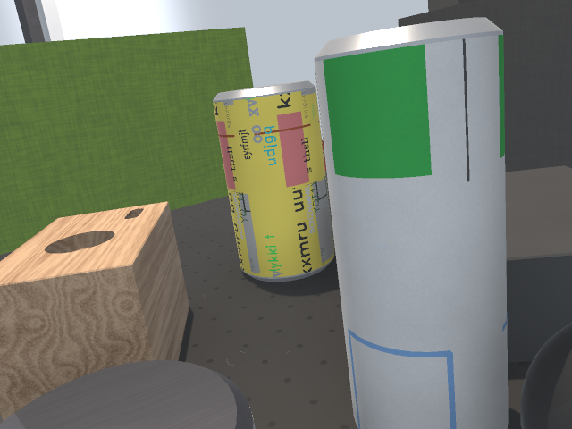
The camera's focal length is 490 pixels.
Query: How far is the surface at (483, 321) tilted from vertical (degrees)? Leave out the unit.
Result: 0
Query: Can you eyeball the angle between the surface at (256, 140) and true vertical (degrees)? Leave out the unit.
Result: 0
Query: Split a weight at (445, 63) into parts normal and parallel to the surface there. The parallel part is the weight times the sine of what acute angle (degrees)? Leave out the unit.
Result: 90
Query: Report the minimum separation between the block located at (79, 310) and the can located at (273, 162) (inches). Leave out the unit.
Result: 1.8
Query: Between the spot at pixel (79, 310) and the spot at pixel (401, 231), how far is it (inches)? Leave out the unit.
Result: 5.0
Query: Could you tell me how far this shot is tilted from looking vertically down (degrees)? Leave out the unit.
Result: 75
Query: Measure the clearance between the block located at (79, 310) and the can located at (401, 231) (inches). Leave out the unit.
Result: 3.0
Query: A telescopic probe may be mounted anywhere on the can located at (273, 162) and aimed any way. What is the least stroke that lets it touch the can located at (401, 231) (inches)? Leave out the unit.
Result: 4.7
